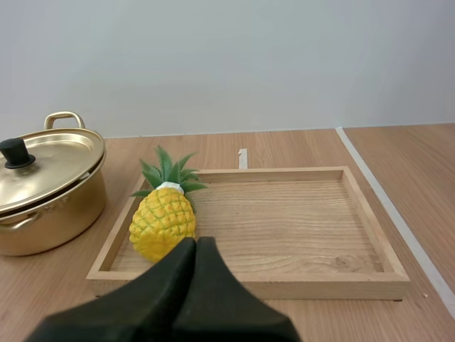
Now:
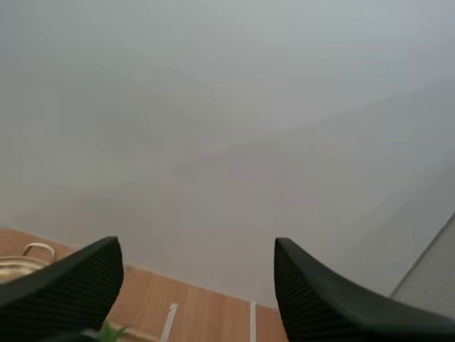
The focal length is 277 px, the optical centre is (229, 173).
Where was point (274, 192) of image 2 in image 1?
out of view
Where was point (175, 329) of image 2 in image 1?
[253, 166]
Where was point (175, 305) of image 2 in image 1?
[244, 149]
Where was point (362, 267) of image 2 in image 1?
out of view
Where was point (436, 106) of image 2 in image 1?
out of view
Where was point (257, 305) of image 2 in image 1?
[345, 128]
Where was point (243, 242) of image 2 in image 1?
[301, 37]
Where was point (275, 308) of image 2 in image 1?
[370, 126]
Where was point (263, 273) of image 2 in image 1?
[340, 76]
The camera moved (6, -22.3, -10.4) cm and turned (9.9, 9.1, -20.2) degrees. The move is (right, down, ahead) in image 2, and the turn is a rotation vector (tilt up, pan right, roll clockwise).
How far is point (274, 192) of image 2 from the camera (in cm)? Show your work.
Match in image 1: out of view, so can't triangulate
Estimated depth ≈ 48.8 cm
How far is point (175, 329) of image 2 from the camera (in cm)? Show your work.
Match in image 1: (253, 166)
Lens distortion: small
Without the rotation = (253, 166) rotated by (-9.9, -9.1, 20.2) degrees = (202, 214)
Shift in y = 214 − 329 = -115 px
Pixels from centre = 214 − 173 = 41 px
Depth = (focal length × move down − pixels from centre × move ahead) ÷ shift = (277 × (-22.3) − 41 × (-10.4)) ÷ (-115) = (-6177.1 − (-426.4)) ÷ (-115) = -5750.7 ÷ (-115) = 50.0 cm
